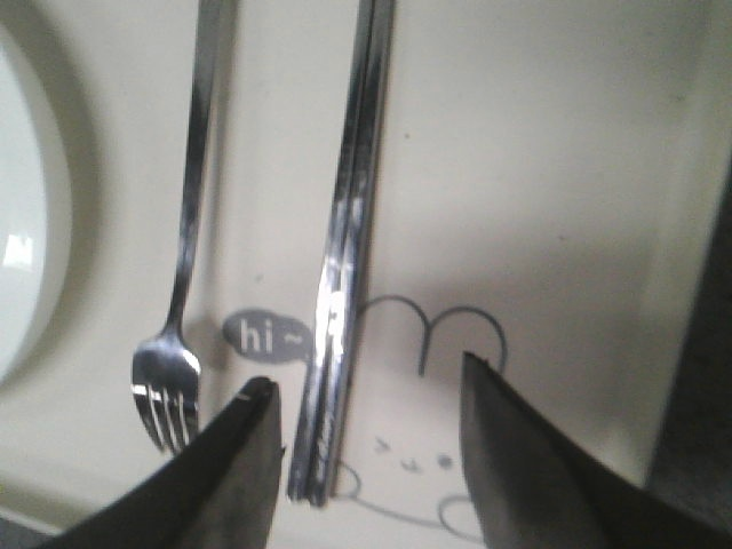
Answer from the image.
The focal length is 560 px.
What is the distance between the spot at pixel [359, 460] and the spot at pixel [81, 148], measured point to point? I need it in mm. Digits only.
137

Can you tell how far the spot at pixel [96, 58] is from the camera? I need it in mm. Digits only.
184

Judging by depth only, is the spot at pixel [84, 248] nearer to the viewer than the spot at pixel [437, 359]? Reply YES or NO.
NO

